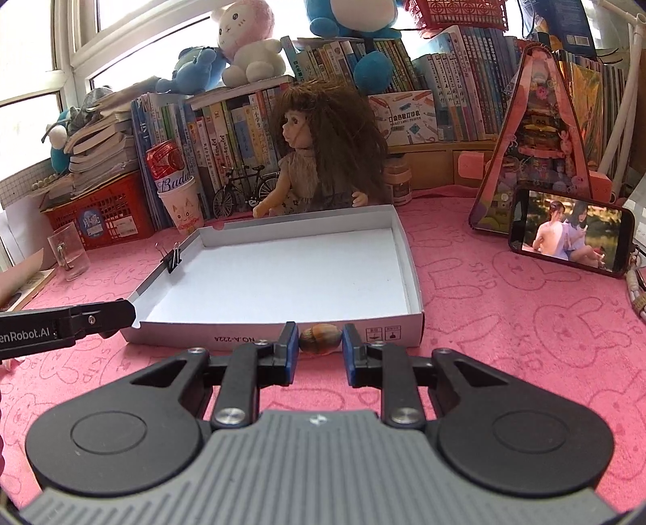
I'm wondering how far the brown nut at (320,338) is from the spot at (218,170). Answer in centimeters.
Between the spot at (218,170) and the brown nut at (320,338), the distance is 53.3 centimeters.
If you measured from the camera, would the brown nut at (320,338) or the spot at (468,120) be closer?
In the comparison between the brown nut at (320,338) and the spot at (468,120), the closer to the camera is the brown nut at (320,338).
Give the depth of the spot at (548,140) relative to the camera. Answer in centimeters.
The distance between the lens and the spot at (548,140) is 26.5 centimeters.
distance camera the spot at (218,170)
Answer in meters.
The estimated depth of the spot at (218,170) from the camera is 0.575 meters.
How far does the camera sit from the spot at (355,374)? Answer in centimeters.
The distance between the lens and the spot at (355,374) is 9.1 centimeters.
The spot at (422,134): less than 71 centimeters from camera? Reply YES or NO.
YES.
